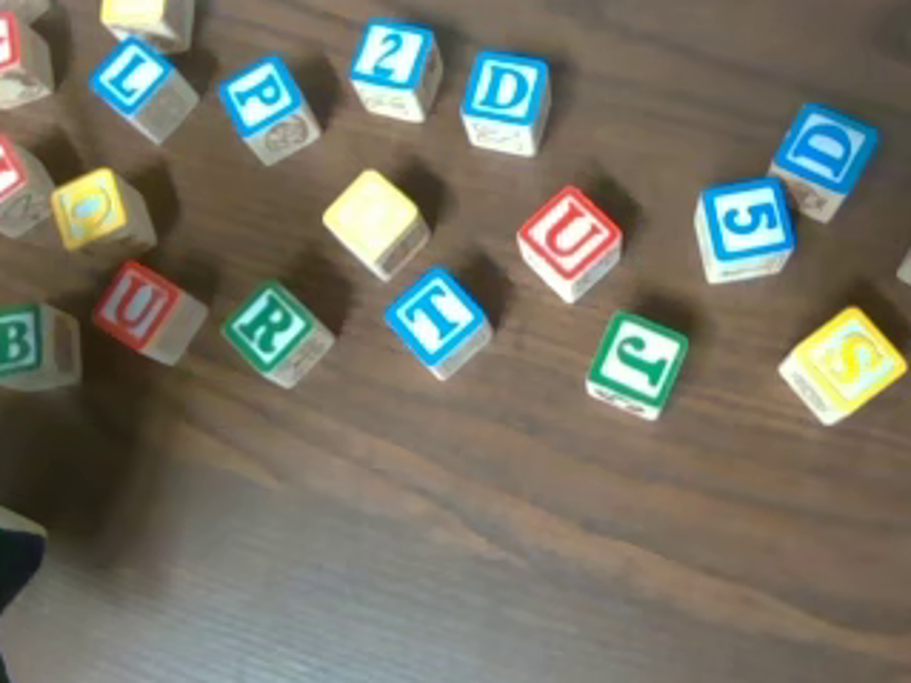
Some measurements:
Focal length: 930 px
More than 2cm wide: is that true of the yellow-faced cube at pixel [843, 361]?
Yes.

